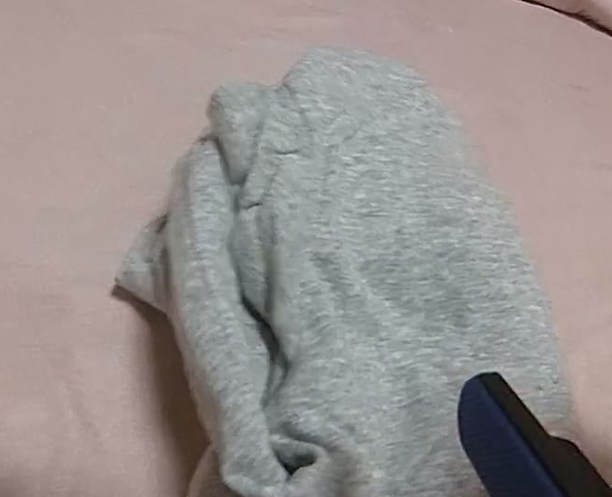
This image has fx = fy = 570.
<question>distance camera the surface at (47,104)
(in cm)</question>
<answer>31.5</answer>
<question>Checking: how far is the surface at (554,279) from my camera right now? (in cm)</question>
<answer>34.0</answer>
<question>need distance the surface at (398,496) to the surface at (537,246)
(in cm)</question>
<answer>23.5</answer>
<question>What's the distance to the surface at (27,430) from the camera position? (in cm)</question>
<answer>19.5</answer>
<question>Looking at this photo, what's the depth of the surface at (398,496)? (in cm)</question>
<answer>17.1</answer>
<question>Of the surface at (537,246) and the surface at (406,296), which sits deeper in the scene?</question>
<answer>surface at (537,246)</answer>
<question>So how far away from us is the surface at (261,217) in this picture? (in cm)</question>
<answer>20.3</answer>
